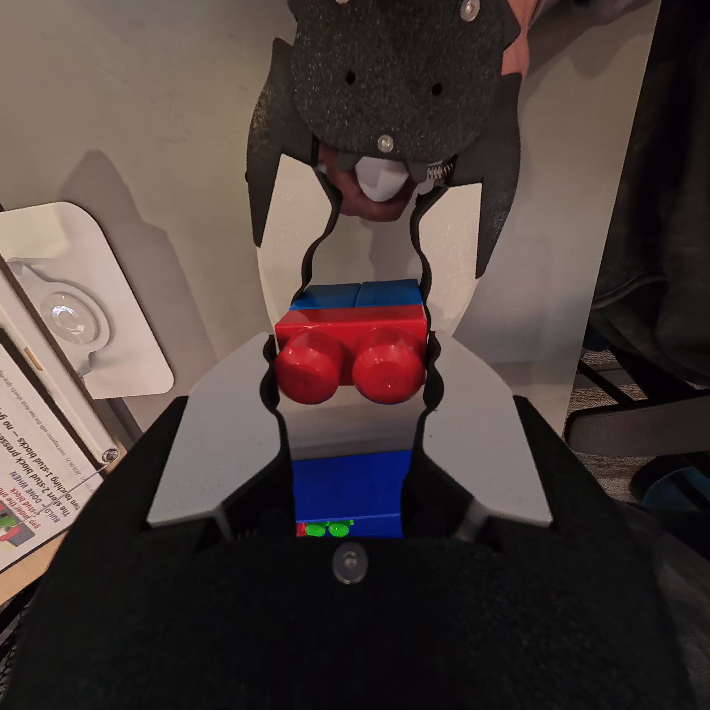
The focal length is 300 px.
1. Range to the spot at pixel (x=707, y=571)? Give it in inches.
About 5.8 inches.
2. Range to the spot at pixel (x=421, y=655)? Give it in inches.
About 1.6 inches.
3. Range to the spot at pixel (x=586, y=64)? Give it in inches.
About 8.7 inches.
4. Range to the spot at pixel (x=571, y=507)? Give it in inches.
About 2.4 inches.
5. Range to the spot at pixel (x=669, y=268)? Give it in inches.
About 12.1 inches.
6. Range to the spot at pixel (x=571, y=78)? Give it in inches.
About 8.9 inches.
